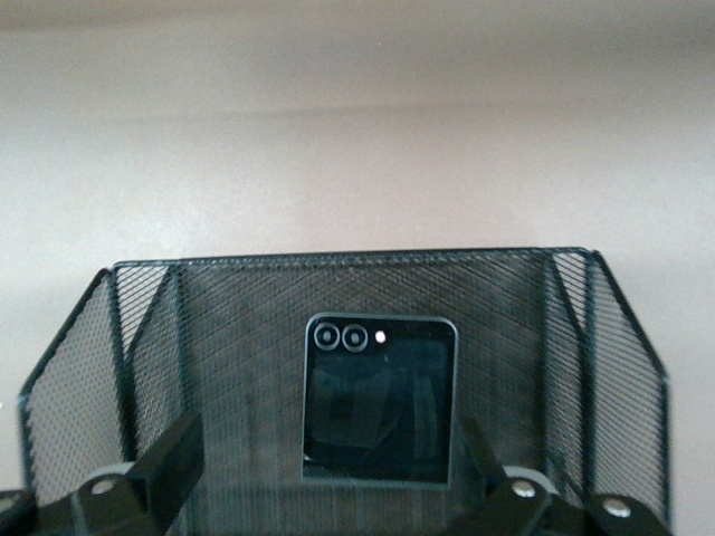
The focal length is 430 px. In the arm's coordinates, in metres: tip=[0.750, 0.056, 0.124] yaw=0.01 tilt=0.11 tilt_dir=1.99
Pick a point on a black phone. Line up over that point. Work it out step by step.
Black phone: at (378, 401)
Going straight down, the gripper lands at: (340, 394)
Offset right in the image ≈ 0.018 m
Offset up in the image ≈ -0.004 m
Image right, in the arm's axes = (cos(yaw), sin(yaw)) = (cos(0.01), sin(0.01)) = (1.000, 0.010)
Image up, in the arm's axes = (-sin(yaw), cos(yaw)) = (-0.010, 1.000)
Move = offset right × image right + offset up × image up = 0.018 × (1.000, 0.010) + (-0.004) × (-0.010, 1.000) = (0.018, -0.004) m
Target = tip + move = (0.750, 0.056) + (0.018, -0.004) = (0.768, 0.052) m
Length of the move = √(0.018² + (-0.004)²) = 0.018 m
Lined up already (within 0.02 m)? 0.018 < 0.02, so yes
